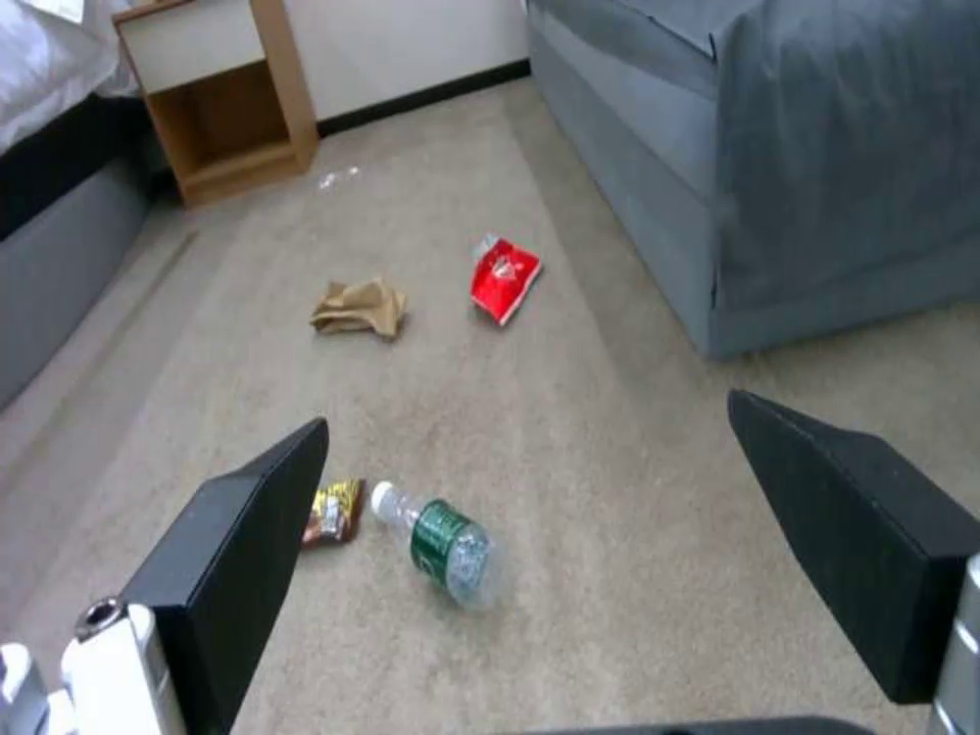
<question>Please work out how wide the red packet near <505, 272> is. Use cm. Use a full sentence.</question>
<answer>Measured across, the red packet near <505, 272> comes to 9.1 cm.</answer>
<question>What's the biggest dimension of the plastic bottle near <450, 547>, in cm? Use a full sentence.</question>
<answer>End to end, the plastic bottle near <450, 547> spans about 17.1 cm.</answer>
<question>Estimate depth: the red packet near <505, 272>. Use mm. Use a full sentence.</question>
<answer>The red packet near <505, 272> lies at roughly 862 mm from the camera.</answer>
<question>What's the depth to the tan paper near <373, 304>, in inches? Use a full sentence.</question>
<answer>The estimated depth of the tan paper near <373, 304> from the camera is 34.1 in.</answer>
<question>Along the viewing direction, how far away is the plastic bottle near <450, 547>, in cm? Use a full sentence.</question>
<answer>The z-distance from the camera to the plastic bottle near <450, 547> is 47.4 cm.</answer>
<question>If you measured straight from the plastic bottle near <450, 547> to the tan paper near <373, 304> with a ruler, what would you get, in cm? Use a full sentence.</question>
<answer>A string stretched from the plastic bottle near <450, 547> to the tan paper near <373, 304> would measure 47.1 cm.</answer>
